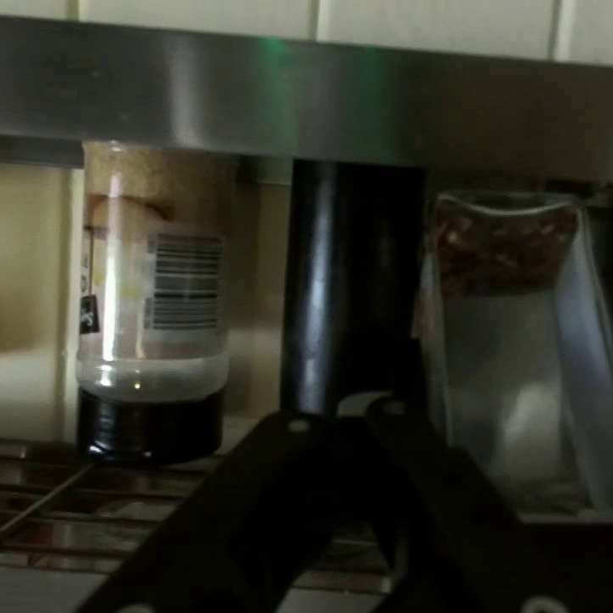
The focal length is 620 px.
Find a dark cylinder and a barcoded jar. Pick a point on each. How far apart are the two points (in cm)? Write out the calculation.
Dark cylinder: at (356, 201), depth ≈ 16.3 cm
Barcoded jar: at (159, 190), depth ≈ 16.5 cm
Offset in the image plane ≈ 5.2 cm
Depth offset = 16.5 - 16.3 = 0.2 cm
Distance = √(offset in the image plane² + depth offset²) = √(5.2² + 0.2²) = 5.2 cm
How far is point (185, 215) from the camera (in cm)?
16.8
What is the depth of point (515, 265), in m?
0.15
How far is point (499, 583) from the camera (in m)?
0.07
